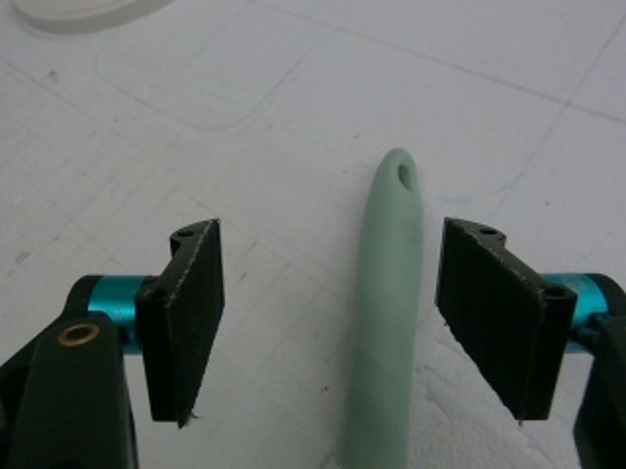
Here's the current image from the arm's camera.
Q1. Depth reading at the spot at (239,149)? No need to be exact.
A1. Looks like 0.22 metres.

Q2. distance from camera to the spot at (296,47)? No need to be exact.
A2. 0.25 metres, roughly.

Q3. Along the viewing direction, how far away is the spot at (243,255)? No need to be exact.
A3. I'd say 0.19 metres.

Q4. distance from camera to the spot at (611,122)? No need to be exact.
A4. The spot at (611,122) sits about 0.19 metres away.

